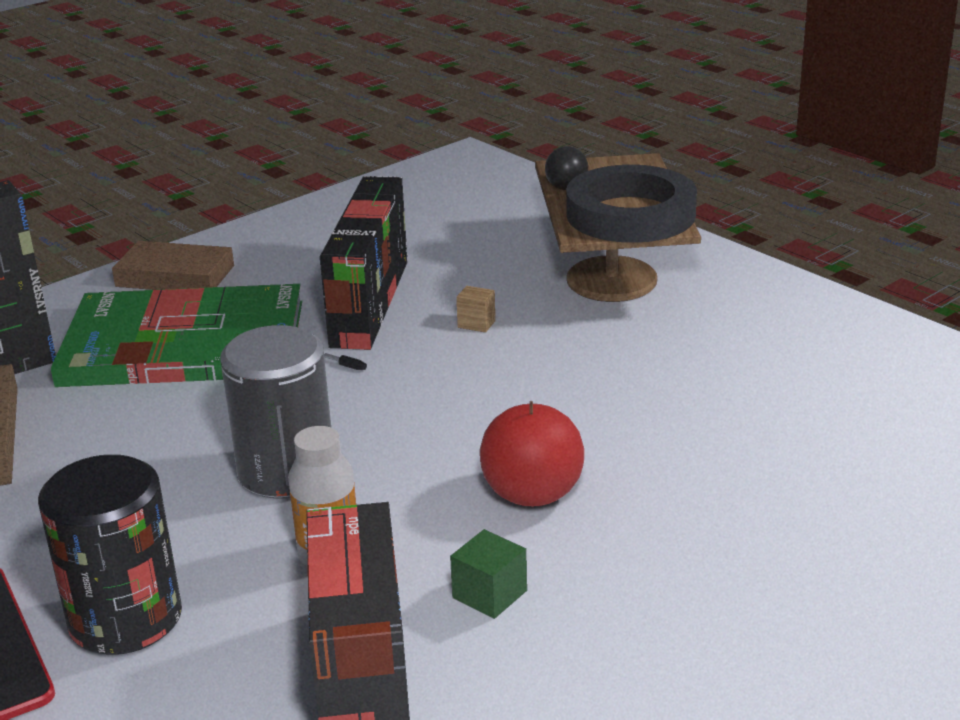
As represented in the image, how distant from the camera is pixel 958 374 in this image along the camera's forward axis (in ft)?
3.839

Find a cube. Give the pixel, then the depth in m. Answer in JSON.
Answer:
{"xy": [489, 573], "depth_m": 0.911}

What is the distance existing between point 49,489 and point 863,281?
2.716 metres

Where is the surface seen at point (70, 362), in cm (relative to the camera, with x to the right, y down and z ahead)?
(-34.5, 0.2, 119.8)

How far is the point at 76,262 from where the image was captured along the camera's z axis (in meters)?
3.548

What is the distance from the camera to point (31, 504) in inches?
41.54

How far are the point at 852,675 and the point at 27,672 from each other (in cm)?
51.1

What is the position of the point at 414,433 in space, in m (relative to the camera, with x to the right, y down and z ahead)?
(-0.052, 0.058, 1.121)

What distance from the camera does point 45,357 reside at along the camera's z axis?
4.033 feet

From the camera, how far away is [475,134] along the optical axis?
13.802 feet

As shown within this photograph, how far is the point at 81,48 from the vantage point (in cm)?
505.0

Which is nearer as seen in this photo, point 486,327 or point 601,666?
point 601,666

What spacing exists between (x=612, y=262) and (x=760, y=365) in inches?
7.59

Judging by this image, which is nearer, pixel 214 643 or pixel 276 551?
pixel 214 643

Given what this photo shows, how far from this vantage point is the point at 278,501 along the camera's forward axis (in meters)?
1.048

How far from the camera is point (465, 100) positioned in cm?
446.0

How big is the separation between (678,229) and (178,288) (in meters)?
0.475
